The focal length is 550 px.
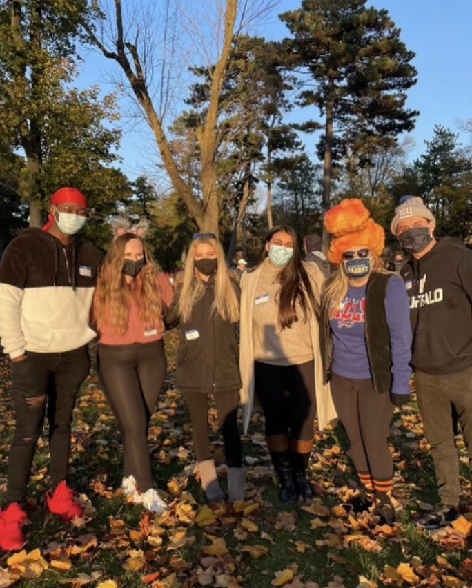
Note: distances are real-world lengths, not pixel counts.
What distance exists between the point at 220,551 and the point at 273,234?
2.24 meters

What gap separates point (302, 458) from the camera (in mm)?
4292

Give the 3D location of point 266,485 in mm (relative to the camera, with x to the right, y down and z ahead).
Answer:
(254, 1623, 4658)

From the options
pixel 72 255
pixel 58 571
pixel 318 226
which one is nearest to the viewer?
pixel 58 571

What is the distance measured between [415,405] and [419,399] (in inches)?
137

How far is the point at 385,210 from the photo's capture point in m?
44.2

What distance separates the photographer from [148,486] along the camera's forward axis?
422 cm

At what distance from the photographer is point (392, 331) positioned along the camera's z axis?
3.71 m

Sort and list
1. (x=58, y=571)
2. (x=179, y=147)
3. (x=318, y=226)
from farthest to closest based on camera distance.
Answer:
(x=318, y=226), (x=179, y=147), (x=58, y=571)

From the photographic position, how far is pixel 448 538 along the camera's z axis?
3563 millimetres

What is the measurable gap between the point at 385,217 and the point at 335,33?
17.5 metres

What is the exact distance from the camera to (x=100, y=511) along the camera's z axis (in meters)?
4.19

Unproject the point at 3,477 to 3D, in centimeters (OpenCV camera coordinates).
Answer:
(-213, 169, 504)

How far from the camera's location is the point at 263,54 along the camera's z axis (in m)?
17.0

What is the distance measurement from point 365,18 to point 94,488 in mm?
30442

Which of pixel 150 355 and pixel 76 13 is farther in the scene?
pixel 76 13

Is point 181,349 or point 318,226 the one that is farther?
point 318,226

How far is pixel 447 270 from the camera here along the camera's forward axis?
12.2 feet

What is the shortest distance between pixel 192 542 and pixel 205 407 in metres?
1.02

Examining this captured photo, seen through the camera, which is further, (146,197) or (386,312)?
(146,197)

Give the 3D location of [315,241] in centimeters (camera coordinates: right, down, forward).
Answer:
(133, -88, 932)

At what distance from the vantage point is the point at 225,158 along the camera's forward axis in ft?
54.2

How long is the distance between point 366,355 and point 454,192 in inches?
1674
